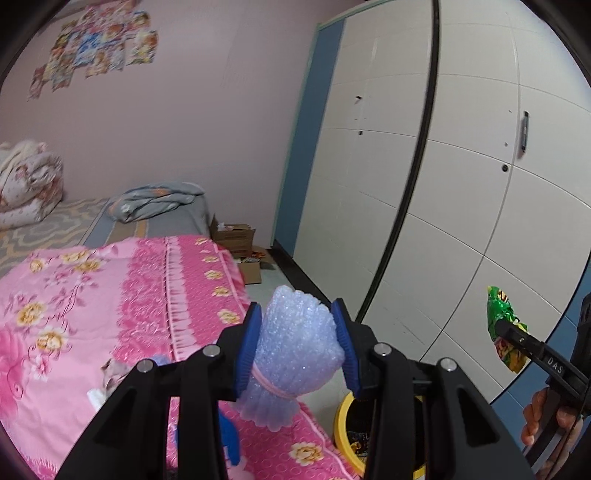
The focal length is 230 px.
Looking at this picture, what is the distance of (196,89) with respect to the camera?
3.772ft

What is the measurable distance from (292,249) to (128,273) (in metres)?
1.242

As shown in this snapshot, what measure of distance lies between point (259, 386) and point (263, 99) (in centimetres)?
176.2

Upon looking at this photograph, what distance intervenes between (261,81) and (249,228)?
1111 millimetres

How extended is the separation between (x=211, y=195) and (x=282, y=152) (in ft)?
2.093

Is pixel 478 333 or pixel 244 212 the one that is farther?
pixel 244 212

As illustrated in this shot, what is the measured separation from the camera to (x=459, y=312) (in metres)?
0.616

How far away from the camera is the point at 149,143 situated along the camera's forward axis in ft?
3.921

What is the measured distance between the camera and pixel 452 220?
2.115 ft

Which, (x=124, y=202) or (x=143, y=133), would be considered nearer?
(x=124, y=202)

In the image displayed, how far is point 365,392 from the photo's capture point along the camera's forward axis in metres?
0.062

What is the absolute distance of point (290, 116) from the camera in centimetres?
153.4

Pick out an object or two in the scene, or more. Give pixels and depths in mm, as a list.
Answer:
- yellow bin [341,425]: 323 mm

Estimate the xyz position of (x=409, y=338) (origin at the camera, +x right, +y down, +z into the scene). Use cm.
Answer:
(47.2, 36.1, 80.4)

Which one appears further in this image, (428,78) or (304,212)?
(304,212)

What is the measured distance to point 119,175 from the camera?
1.186 m

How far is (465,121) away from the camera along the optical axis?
0.528 meters

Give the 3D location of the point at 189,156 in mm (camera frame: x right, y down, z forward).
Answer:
(-745, -668, 1374)
